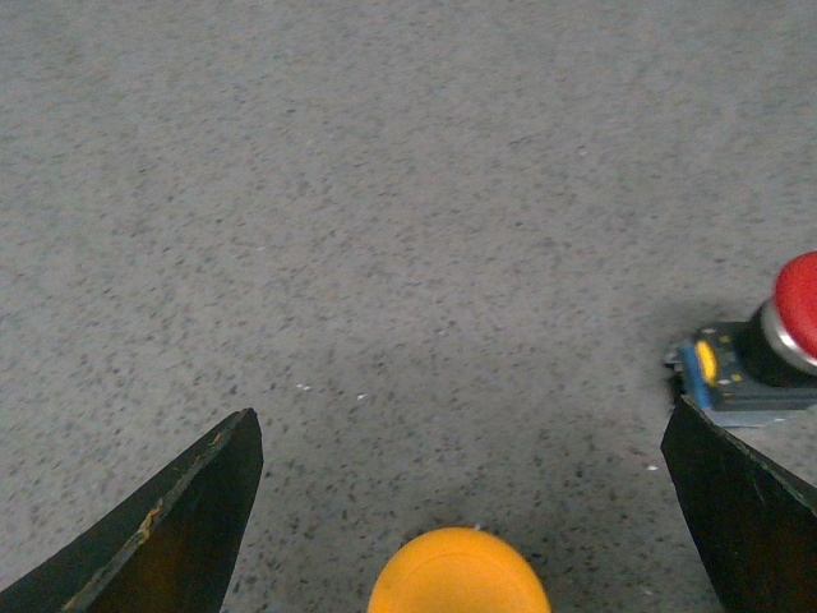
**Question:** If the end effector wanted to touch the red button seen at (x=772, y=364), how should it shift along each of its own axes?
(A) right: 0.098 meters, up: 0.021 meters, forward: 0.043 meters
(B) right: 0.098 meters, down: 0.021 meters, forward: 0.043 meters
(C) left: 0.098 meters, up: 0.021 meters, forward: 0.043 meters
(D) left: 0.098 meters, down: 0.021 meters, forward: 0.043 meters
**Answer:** B

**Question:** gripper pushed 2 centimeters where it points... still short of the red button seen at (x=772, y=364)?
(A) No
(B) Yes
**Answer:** B

